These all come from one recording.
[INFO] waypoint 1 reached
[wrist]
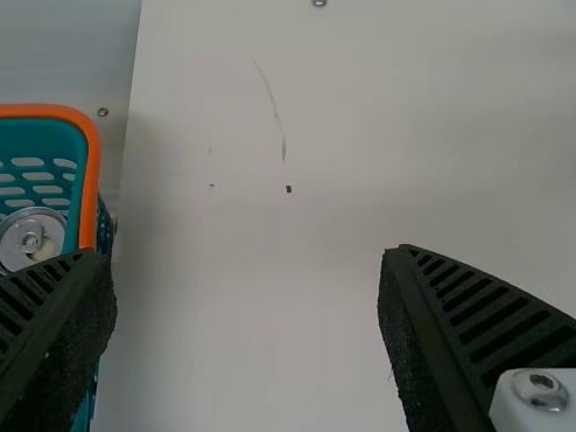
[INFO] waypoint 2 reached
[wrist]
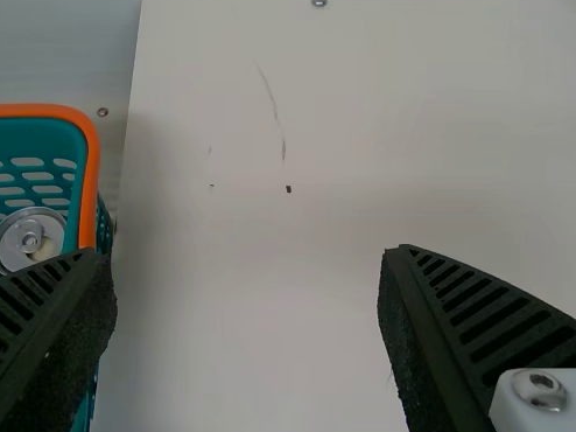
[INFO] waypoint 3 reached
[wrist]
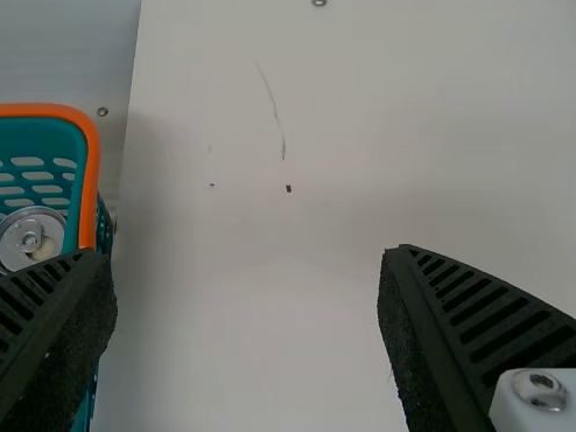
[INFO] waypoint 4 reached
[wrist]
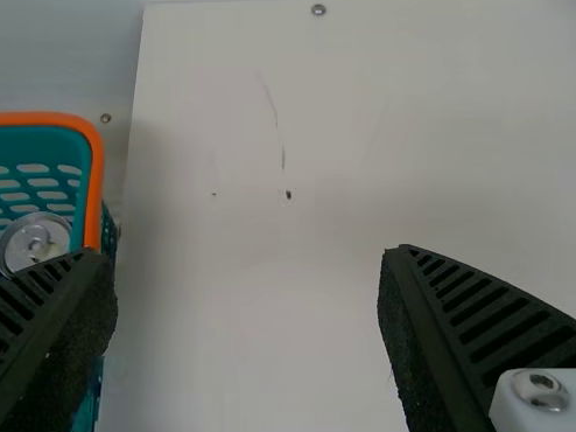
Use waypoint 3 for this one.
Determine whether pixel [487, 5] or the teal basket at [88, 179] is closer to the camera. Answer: The teal basket at [88, 179] sits closer.
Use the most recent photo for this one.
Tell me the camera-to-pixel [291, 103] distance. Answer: 39.3 centimetres from the camera.
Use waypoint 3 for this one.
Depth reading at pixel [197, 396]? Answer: Depth: 28.0 centimetres.
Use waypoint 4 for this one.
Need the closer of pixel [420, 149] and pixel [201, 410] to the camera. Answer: Pixel [201, 410], by the look of it.
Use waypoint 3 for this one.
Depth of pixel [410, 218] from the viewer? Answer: That's 33.8 centimetres.
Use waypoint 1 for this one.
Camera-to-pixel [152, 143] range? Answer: Somewhere near 36.2 centimetres.
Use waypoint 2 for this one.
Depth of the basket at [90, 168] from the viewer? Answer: About 27.6 centimetres.
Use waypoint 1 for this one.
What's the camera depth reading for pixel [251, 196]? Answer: Around 34.3 centimetres.
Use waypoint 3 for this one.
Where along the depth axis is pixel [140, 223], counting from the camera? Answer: That's 33.1 centimetres.
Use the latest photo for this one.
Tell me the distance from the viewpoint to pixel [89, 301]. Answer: Pixel [89, 301] sits about 10.2 centimetres away.
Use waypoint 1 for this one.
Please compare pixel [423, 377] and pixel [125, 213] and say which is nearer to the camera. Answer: The closer one is pixel [423, 377].
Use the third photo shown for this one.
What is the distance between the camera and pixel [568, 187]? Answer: It's roughly 35.4 centimetres from the lens.
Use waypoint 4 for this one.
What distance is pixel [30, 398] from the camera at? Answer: Close to 7.5 centimetres.
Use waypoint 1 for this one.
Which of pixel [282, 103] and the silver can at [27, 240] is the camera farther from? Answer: Pixel [282, 103] lies farther out.
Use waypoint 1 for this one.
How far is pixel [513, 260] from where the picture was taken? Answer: 32.6 centimetres.
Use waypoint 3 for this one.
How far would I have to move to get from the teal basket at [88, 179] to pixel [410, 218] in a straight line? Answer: Looks like 22.3 centimetres.
